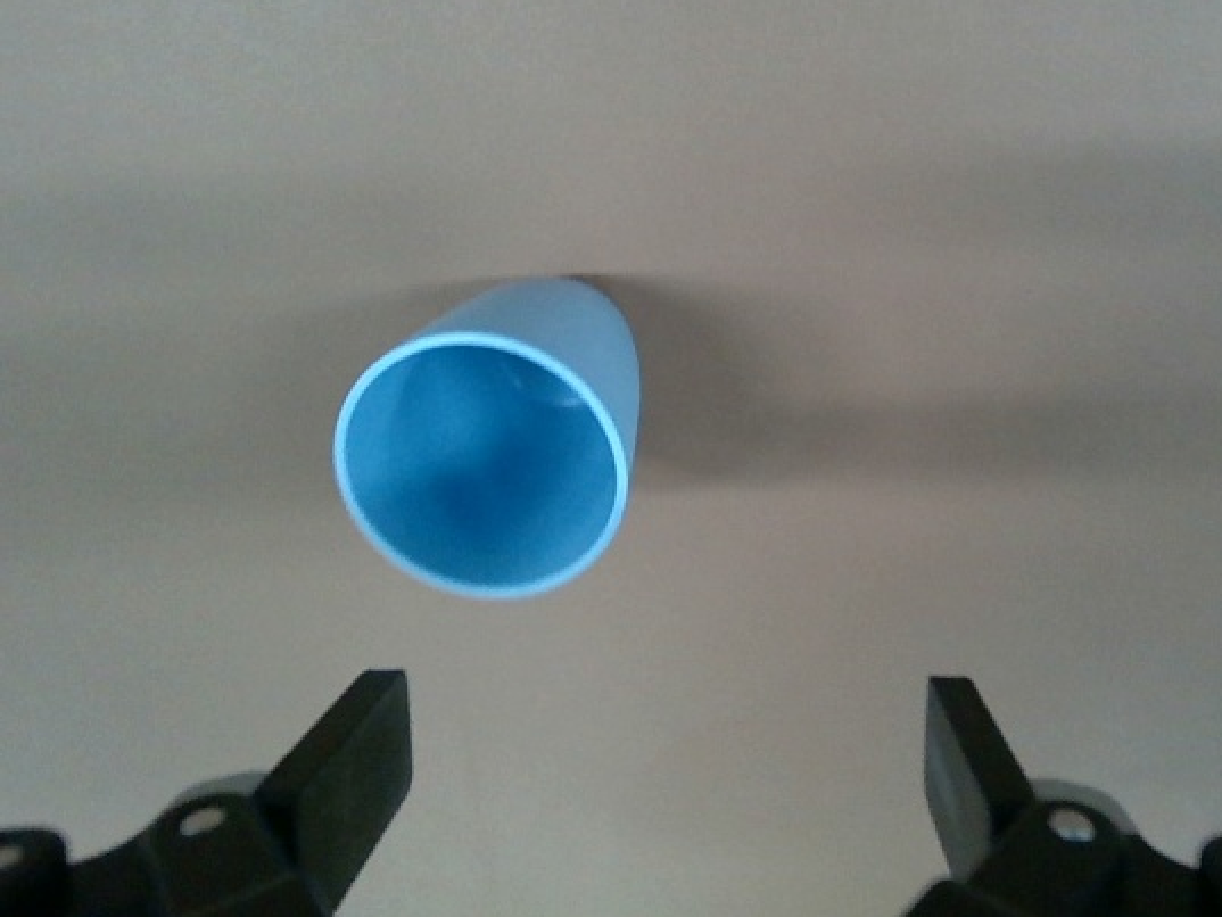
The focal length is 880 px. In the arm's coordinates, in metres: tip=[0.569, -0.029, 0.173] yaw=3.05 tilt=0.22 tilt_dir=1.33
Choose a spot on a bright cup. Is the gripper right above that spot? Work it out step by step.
Bright cup: pixel (488, 435)
Spot straight below the gripper: (716, 377)
Gap right in the image ≈ -0.079 m
Gap up in the image ≈ -0.010 m
Image right, in the arm's axes = (cos(yaw), sin(yaw)) = (cos(3.05), sin(3.05)) = (-0.996, 0.091)
Image up, in the arm's axes = (-sin(yaw), cos(yaw)) = (-0.091, -0.996)
Move = gap right × image right + gap up × image up = -0.079 × (-0.996, 0.091) + (-0.010) × (-0.091, -0.996) = (0.080, 0.003) m
Target = tip + move = (0.569, -0.029) + (0.080, 0.003) = (0.649, -0.026) m
Length of the move = √(0.080² + 0.003²) = 0.080 m
Lined up (within 0.02 m)? 0.080 ≥ 0.02, so no
